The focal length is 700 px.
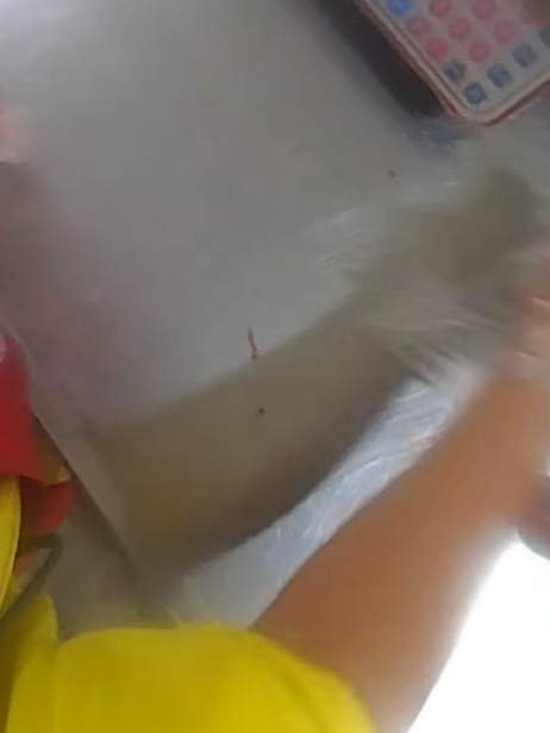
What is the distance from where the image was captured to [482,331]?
410mm

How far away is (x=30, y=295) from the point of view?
0.453 metres

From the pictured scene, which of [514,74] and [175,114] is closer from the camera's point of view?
[514,74]

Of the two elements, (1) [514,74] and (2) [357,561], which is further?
(2) [357,561]

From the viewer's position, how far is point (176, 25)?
473 millimetres

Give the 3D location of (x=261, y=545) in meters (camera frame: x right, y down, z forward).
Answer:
(-0.012, 0.096, 0.466)

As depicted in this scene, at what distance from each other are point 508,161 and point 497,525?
0.229m

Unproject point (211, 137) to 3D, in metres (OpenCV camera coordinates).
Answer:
(-0.044, -0.165, 0.476)

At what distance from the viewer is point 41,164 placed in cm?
44.7

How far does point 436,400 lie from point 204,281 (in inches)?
6.46

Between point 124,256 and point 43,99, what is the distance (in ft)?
0.416

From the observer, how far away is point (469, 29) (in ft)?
1.377

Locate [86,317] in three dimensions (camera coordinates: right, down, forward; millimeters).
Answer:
(-126, -36, 463)

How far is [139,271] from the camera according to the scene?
0.470 metres

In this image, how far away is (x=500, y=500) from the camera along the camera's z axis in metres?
0.472

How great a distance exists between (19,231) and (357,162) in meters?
0.238

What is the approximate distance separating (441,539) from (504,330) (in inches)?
5.39

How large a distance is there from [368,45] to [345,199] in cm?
12.0

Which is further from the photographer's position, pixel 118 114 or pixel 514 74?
pixel 118 114

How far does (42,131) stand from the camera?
449 millimetres

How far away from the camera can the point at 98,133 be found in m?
0.460
